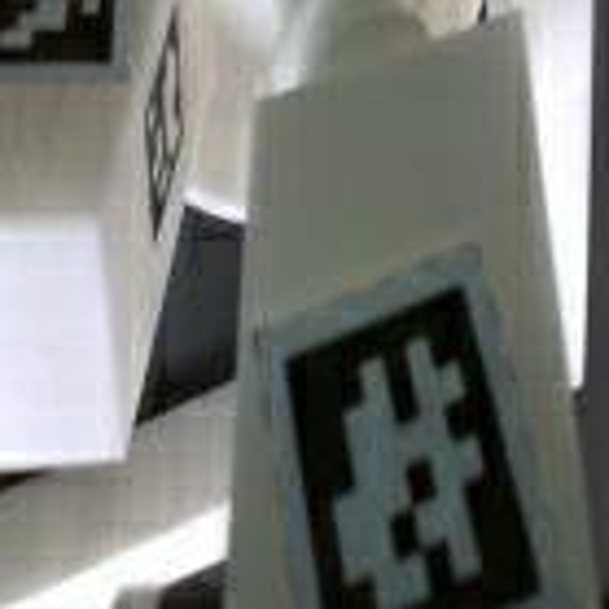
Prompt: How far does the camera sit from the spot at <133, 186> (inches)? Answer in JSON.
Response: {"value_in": 4.6}

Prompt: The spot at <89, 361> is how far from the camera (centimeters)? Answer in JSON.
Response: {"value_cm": 11.4}

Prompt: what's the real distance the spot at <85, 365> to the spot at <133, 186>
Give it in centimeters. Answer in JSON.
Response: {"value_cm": 1.8}

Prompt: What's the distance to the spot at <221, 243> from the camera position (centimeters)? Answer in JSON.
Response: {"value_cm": 23.9}

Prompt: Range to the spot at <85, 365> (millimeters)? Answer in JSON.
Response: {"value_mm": 115}

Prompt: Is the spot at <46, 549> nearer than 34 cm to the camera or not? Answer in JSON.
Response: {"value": true}

